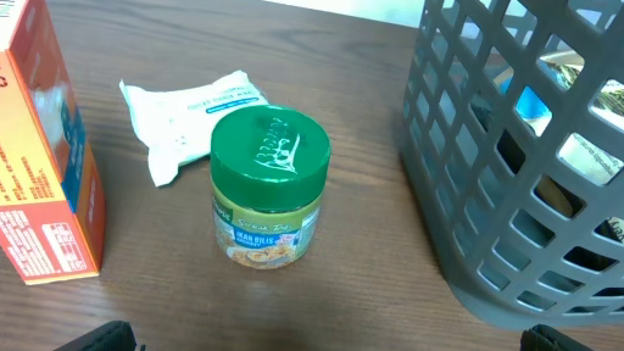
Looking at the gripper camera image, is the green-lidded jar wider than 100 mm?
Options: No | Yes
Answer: No
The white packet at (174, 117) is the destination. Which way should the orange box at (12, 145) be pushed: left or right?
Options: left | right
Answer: right
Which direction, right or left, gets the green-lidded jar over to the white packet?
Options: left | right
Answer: left
